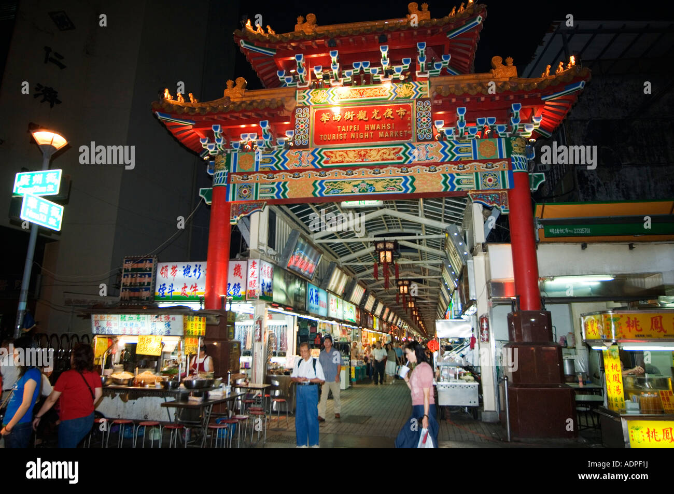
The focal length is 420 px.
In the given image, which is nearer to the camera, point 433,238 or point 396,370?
point 433,238

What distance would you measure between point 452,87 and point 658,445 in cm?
766

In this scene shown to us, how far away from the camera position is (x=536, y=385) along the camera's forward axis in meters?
8.41

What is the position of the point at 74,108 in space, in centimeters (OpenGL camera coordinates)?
(-1030, 543, -1661)

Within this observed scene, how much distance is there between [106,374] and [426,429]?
764 centimetres

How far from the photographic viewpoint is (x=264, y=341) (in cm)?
1184

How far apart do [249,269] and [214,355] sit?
2.88 meters

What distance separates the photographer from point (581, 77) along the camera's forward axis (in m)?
9.24

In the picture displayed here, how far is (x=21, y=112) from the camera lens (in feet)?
49.7

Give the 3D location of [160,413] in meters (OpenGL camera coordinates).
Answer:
(-3.77, -3.56, -9.03)

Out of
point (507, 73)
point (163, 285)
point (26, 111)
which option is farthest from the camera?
point (26, 111)

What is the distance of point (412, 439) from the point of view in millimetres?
5477

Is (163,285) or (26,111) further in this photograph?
(26,111)

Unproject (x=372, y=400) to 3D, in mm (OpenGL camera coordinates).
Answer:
(1201, -5188, -14312)

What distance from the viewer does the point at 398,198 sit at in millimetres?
10297

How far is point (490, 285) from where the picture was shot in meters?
10.4

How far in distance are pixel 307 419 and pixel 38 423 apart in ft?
12.3

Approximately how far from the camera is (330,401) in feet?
46.4

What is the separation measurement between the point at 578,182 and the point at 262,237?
1220cm

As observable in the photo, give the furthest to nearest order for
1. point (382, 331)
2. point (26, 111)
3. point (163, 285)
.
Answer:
point (382, 331), point (26, 111), point (163, 285)

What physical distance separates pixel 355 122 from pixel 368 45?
1782 mm

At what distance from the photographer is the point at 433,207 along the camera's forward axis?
15336 mm
